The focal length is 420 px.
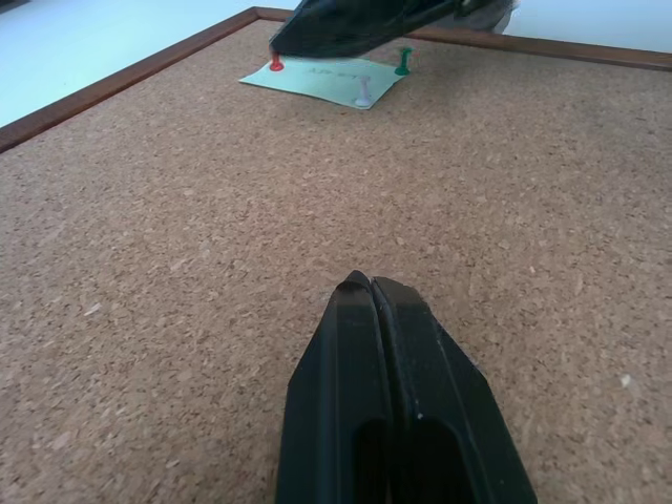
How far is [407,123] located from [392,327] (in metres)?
0.125

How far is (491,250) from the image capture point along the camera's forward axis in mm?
123

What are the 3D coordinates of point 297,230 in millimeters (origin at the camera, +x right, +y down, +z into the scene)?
(-13, -8, 133)

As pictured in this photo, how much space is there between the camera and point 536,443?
8.5cm

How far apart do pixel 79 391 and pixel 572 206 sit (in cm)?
15.1

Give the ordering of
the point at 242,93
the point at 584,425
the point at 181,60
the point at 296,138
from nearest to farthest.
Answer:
the point at 584,425, the point at 296,138, the point at 242,93, the point at 181,60

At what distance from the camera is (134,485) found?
0.083m

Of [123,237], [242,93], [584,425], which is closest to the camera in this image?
[584,425]

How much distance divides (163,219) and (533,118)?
0.504 ft

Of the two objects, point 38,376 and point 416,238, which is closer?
point 38,376

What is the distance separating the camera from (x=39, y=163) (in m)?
0.169

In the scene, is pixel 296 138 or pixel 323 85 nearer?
pixel 296 138

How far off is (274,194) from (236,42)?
166mm

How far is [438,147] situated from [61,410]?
14.6cm

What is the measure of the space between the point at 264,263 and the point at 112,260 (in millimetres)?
48

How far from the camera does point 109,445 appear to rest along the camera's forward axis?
8.8 cm

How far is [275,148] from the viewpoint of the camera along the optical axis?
0.549ft

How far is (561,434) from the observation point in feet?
0.282

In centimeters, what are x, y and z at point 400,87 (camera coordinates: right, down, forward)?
(3.1, -8.2, 20.1)

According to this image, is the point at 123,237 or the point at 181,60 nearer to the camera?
the point at 123,237

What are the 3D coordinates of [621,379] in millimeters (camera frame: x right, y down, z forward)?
(64, 28, 93)

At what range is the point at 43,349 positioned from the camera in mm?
106

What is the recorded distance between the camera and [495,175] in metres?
0.148
